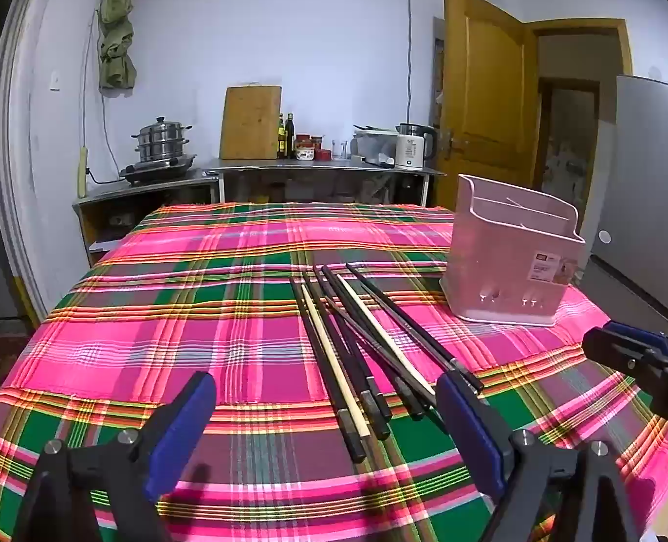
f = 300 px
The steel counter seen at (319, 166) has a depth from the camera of 49.9 in.
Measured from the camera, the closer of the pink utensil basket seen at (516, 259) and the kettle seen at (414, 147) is the pink utensil basket.
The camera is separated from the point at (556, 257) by 10.0 in.
